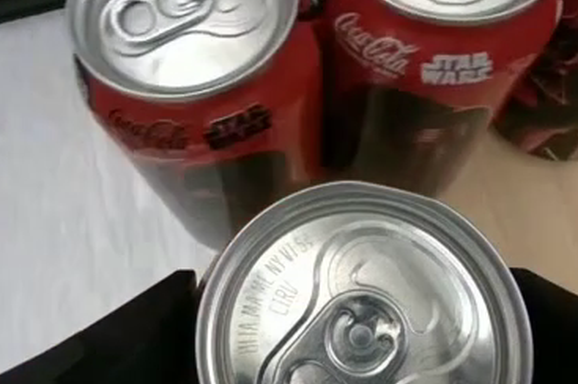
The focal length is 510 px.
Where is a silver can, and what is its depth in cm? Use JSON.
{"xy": [367, 350], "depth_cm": 8.2}
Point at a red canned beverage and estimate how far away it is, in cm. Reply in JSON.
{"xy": [199, 54], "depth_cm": 11.3}
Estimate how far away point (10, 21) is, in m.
0.47
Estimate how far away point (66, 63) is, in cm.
44.4
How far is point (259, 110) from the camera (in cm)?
11.9
